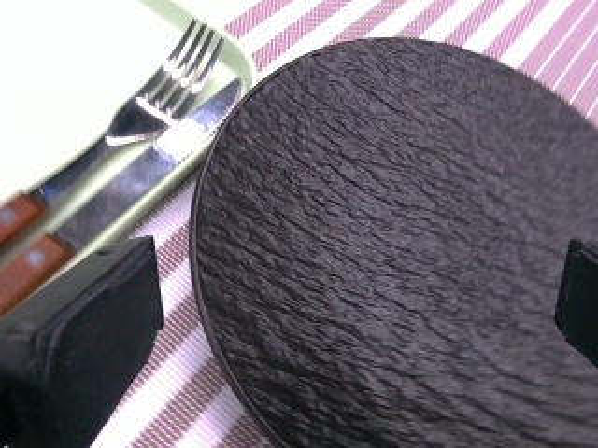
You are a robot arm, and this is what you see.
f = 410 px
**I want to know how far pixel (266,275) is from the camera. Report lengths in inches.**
around 5.9 inches

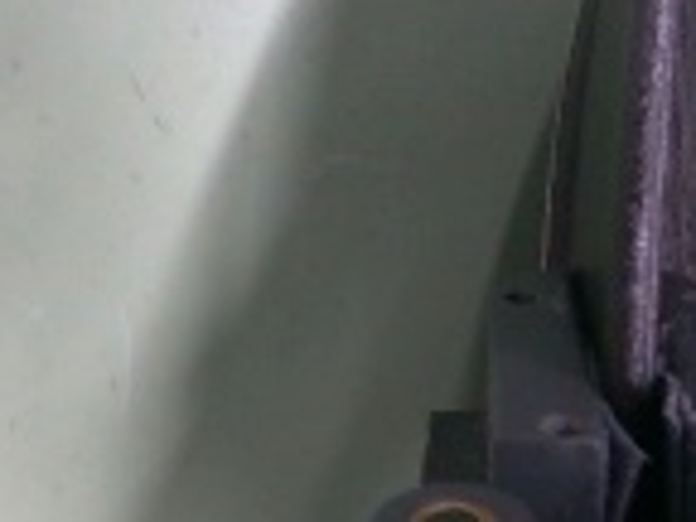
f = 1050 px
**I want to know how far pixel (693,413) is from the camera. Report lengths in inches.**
around 3.1 inches

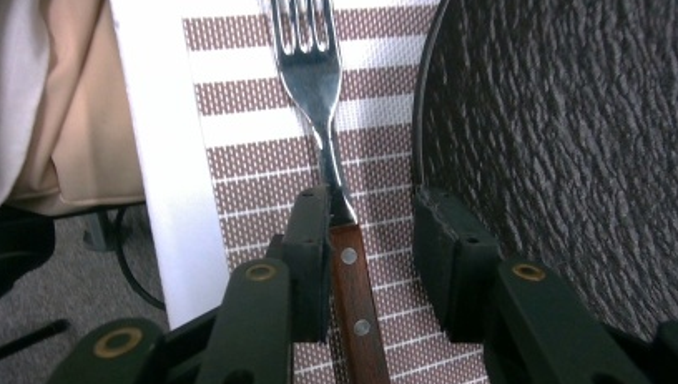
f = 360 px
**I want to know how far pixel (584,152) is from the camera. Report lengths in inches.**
around 6.0 inches

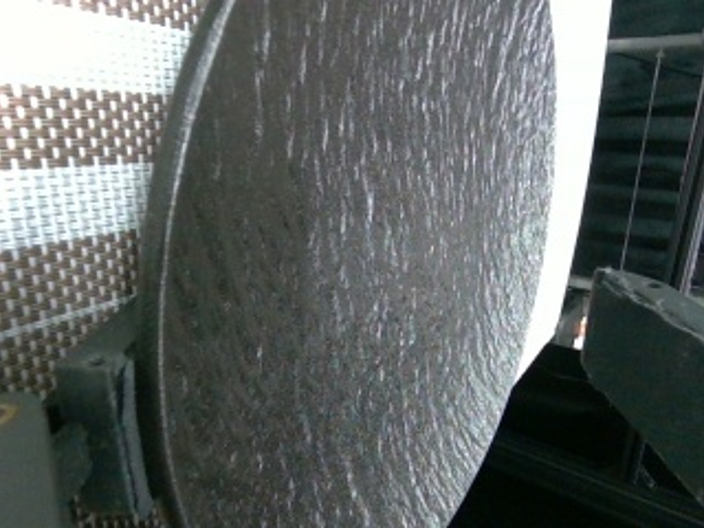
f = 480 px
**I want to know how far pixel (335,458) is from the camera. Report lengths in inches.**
around 5.0 inches

